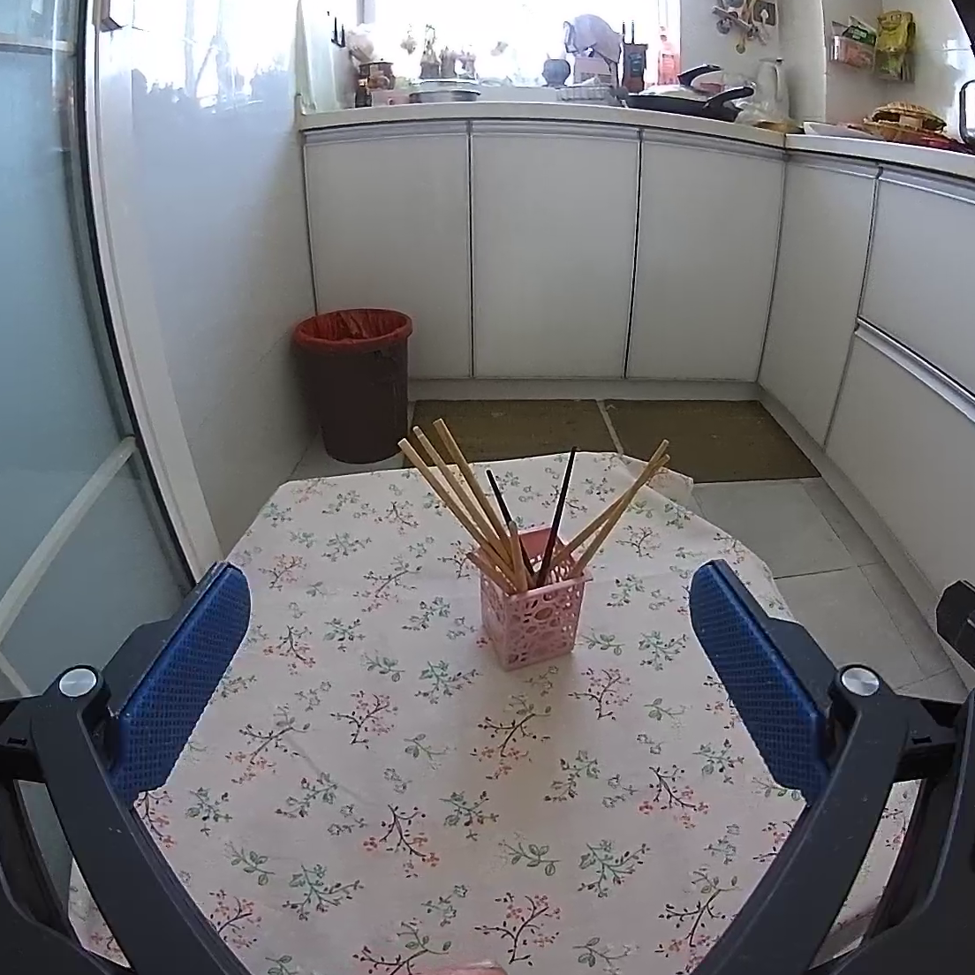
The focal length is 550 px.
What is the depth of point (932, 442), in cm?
69.4
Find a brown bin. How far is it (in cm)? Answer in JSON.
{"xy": [357, 384], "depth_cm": 113.0}
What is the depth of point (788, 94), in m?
1.380
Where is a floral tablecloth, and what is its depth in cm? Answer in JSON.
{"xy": [385, 795], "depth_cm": 33.6}
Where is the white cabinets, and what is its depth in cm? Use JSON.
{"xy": [551, 247], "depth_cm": 125.7}
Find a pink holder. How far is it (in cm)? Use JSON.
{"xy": [533, 607], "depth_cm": 41.6}
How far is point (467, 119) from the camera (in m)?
1.115
